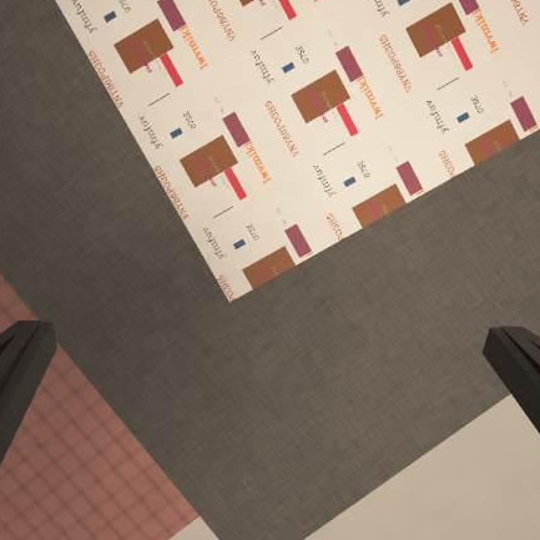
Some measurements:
### How would the gripper need to translate, in its own coordinates, for its tips to touch the sheet of paper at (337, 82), in m?
0.056 m to the right, then 0.009 m up, then 0.238 m forward

### Compute the lateral displacement of the spot at (193, 324) from the center of the fingertips. Report lengths in m.
0.029 m to the left

### How far must you still advance to be level with the spot at (193, 324), in m?
Approximately 0.188 m

